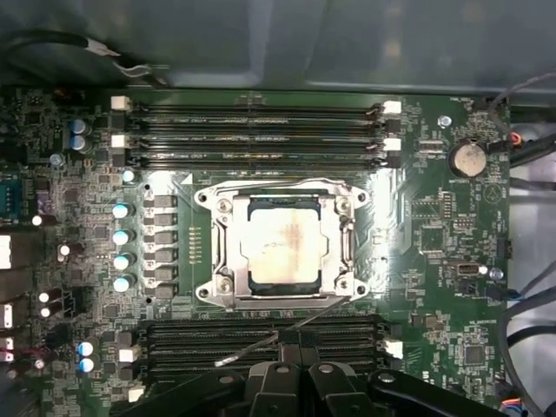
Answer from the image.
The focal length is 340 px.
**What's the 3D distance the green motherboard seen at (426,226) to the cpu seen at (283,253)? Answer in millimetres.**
about 93 mm

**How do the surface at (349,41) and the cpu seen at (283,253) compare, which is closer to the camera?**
the surface at (349,41)

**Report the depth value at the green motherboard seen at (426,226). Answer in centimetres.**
about 21.5 cm

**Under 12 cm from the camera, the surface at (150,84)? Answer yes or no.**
no

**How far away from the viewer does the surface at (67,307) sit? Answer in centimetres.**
about 19.1 cm

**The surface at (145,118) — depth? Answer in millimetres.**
about 195 mm

